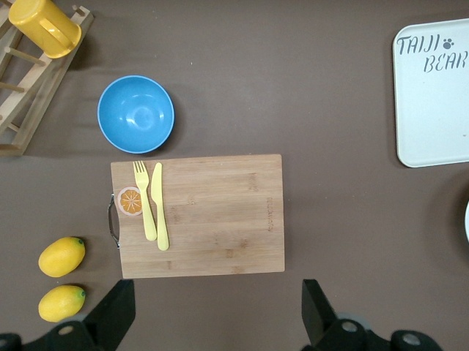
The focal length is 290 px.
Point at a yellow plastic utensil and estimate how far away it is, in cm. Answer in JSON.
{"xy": [142, 180], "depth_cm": 54.2}
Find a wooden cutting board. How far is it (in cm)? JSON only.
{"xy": [223, 201], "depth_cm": 55.2}
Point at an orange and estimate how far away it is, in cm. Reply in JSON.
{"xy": [129, 201], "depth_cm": 54.9}
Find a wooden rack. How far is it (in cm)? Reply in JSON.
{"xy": [39, 84], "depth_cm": 48.3}
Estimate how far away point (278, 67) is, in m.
0.536
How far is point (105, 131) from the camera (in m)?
0.499
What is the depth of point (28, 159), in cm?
55.5
